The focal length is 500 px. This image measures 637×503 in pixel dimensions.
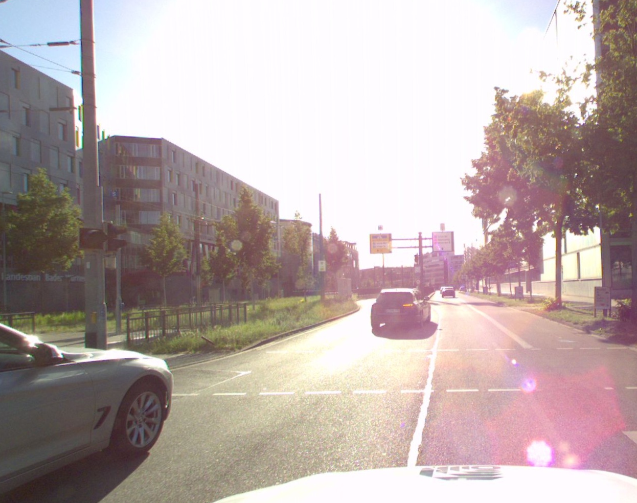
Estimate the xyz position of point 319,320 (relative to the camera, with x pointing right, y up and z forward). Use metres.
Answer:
(0.21, -2.88, 21.38)

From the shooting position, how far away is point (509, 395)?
6.48 m

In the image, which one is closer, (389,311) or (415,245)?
(389,311)

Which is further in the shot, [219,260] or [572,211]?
[219,260]

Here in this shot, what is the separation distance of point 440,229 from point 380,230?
690 cm

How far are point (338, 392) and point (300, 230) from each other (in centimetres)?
3016

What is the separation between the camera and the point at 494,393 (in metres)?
6.80

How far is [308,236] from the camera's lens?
37.9 meters

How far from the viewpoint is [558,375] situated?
7692 mm

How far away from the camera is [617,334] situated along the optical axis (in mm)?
12337

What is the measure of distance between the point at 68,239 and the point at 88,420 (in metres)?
51.0

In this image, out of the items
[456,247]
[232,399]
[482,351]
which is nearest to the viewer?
[232,399]

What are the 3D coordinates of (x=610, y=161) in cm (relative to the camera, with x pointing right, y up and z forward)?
(890, 282, 1368)

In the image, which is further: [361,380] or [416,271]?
[416,271]

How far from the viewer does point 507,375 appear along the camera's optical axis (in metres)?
7.99

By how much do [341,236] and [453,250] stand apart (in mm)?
14401

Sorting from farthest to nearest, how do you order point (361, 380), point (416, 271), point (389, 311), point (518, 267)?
point (416, 271) > point (518, 267) > point (389, 311) > point (361, 380)

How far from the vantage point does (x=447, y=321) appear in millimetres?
20287

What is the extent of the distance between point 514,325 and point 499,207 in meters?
6.12

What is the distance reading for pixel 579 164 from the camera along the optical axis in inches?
629

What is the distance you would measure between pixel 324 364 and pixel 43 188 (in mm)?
49209

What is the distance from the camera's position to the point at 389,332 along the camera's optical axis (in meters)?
17.0

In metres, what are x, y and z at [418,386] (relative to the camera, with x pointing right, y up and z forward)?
(1.56, -2.08, 7.51)
